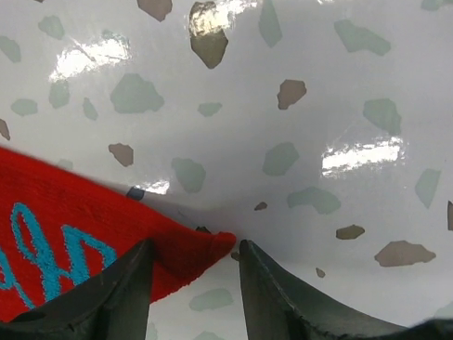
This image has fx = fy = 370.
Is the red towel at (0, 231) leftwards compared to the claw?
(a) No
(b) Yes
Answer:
(b)
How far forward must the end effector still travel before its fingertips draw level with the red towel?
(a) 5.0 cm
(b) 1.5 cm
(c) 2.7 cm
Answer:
(b)
